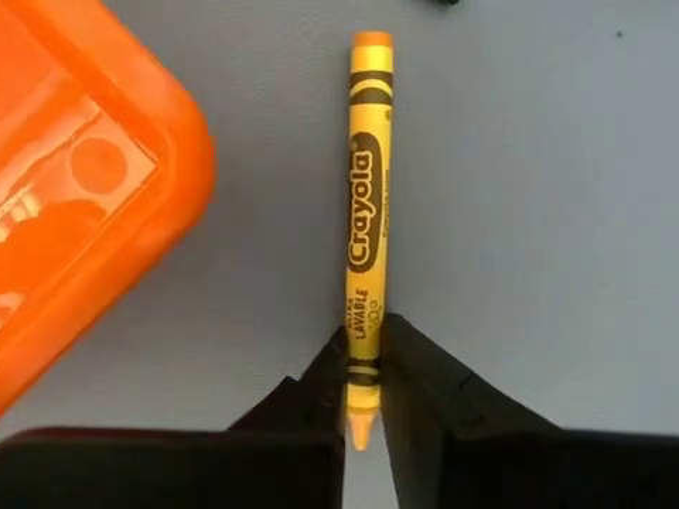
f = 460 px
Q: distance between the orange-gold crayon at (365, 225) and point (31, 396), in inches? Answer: 3.5 inches
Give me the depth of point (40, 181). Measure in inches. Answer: 3.6 inches
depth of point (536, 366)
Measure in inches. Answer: 4.5 inches
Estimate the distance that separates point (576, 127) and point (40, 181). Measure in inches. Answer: 4.6 inches
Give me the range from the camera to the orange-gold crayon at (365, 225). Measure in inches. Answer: 3.8 inches
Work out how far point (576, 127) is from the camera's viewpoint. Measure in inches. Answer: 4.1 inches
